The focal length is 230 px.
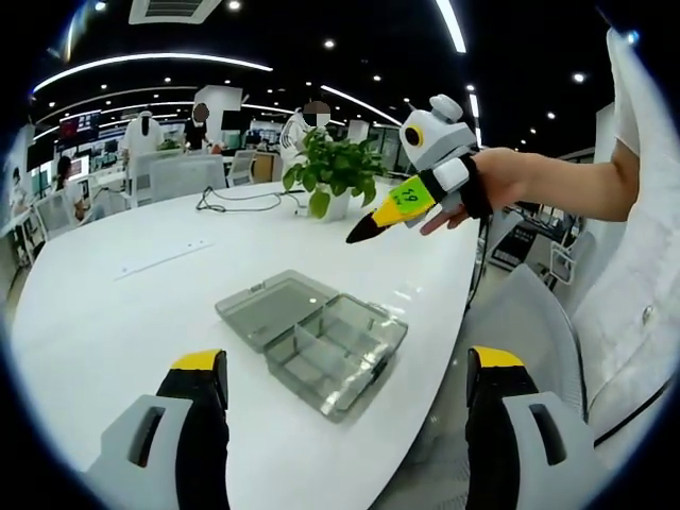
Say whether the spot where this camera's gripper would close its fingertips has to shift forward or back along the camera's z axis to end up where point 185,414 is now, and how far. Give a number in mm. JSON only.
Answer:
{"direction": "back", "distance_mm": 71}

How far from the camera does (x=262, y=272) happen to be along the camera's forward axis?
0.431 metres

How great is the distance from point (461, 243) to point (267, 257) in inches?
27.64

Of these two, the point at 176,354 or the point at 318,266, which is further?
the point at 318,266

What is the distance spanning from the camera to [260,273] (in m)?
0.427

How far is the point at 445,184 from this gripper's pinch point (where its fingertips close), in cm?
14.5

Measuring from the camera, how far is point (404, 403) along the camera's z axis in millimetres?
222

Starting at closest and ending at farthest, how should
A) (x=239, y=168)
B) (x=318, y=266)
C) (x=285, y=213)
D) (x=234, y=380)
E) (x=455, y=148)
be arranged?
(x=455, y=148) < (x=234, y=380) < (x=318, y=266) < (x=285, y=213) < (x=239, y=168)

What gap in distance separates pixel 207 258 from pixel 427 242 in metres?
0.665

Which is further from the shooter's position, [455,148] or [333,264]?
[333,264]

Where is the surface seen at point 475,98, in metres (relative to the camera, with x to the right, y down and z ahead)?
(2.599, -3.102, 3.085)

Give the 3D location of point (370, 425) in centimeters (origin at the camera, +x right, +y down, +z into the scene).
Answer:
(2.8, 18.9, 19.3)

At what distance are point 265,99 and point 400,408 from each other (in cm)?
618.1

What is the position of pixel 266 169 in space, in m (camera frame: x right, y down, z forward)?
(-1.661, -1.784, 4.292)

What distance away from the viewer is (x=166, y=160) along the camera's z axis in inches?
29.71

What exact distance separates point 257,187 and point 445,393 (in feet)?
3.956

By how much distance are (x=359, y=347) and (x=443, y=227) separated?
2.681 ft

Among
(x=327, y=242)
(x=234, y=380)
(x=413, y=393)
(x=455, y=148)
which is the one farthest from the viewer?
(x=327, y=242)

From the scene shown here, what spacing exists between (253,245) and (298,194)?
59.2cm

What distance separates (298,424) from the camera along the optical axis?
7.22 inches

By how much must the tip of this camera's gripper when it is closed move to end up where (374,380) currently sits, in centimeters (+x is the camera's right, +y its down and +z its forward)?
(3.4, 10.2, 13.4)

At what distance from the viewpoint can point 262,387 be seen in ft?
0.711

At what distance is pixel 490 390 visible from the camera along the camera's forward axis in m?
0.062

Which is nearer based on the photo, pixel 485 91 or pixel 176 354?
pixel 176 354

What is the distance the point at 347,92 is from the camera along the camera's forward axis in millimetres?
4256

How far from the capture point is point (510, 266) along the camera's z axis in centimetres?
237.6

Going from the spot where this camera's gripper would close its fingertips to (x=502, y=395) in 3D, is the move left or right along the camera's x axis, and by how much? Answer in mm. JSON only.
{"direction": "right", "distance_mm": 56}
